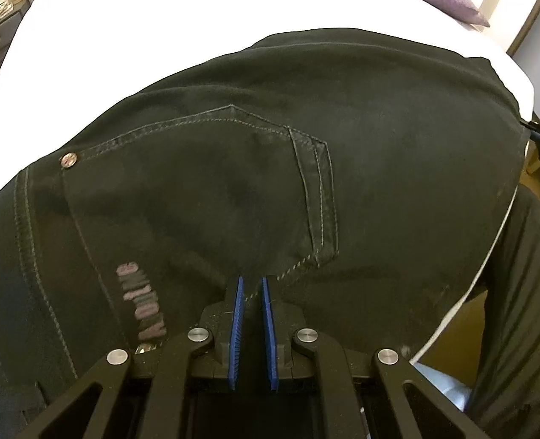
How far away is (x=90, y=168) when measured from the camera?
0.128 meters

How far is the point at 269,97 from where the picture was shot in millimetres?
169

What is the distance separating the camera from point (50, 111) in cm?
17.7

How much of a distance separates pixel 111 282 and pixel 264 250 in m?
0.082

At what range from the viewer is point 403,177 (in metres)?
0.161

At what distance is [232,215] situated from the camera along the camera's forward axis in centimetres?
13.8

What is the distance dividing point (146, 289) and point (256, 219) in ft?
0.224

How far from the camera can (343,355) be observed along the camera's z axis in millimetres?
71

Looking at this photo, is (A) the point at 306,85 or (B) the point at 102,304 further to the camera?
(A) the point at 306,85

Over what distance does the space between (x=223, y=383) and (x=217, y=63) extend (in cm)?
19.3

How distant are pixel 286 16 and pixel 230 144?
0.285 metres

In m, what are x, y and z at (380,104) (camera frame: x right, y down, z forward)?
(0.090, -0.093, 0.182)

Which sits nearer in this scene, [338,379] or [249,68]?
[338,379]

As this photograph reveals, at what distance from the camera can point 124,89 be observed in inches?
7.60

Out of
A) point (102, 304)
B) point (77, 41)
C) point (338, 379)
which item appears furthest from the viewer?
point (77, 41)

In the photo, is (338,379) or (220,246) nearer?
(338,379)

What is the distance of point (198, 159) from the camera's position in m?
0.143

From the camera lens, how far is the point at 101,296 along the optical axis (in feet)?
0.352

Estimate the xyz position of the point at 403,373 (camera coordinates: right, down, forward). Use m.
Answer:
(0.042, 0.046, 0.062)

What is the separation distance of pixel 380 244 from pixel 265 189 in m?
0.075

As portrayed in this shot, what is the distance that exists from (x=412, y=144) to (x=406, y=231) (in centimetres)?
7.2

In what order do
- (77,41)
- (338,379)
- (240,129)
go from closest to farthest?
1. (338,379)
2. (240,129)
3. (77,41)

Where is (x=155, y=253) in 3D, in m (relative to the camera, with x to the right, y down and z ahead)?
(-0.058, 0.017, 0.122)
